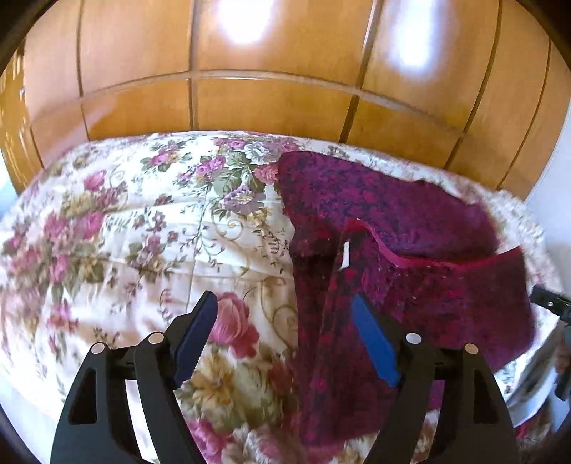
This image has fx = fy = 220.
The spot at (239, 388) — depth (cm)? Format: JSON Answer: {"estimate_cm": 14.8}
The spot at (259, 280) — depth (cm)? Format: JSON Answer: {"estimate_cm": 22.7}
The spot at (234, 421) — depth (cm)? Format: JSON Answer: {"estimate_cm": 12.6}
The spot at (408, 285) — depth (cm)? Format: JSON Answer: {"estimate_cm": 18.6}
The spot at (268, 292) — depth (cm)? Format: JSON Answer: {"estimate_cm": 21.9}
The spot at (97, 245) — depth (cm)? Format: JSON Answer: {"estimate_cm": 21.3}
